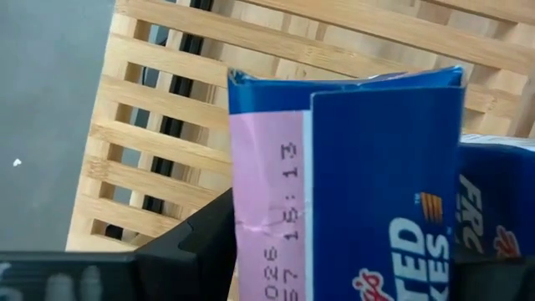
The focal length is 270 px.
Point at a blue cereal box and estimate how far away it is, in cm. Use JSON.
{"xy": [381, 179], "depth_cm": 5.3}
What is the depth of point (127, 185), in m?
0.177
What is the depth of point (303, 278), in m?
0.061
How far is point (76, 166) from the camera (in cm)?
123.0
